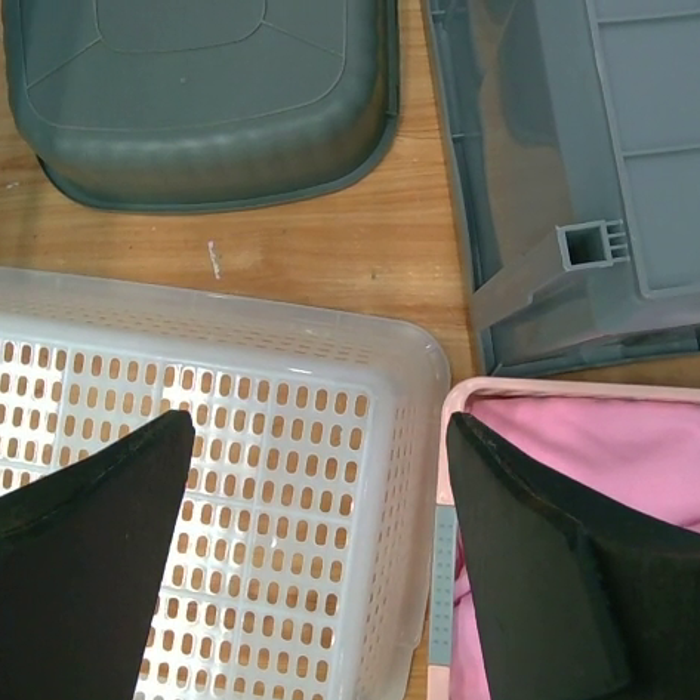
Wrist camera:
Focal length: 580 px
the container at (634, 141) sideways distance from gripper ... Right 11 centimetres.
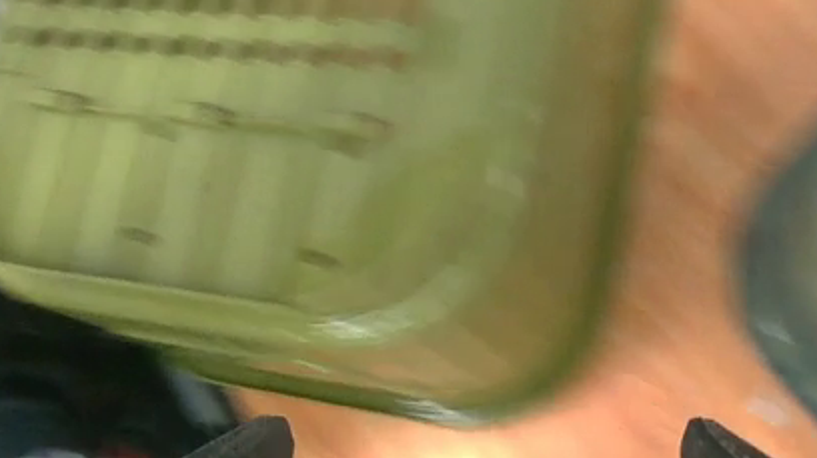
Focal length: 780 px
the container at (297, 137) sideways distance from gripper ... Left 7 centimetres.
